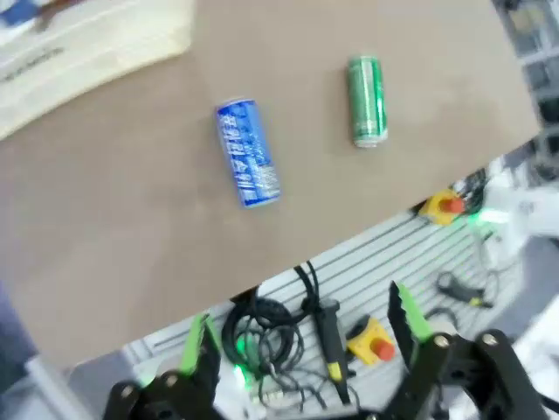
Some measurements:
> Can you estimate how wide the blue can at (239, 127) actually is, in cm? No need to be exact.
5 centimetres wide.
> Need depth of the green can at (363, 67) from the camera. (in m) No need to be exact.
It's about 0.42 metres away.
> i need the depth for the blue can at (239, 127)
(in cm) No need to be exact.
Its depth is about 37 centimetres.
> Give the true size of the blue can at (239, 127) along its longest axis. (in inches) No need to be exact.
I make the blue can at (239, 127) about 5 inches.
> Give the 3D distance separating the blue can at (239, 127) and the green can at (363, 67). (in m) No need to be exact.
Roughly 0.21 metres.
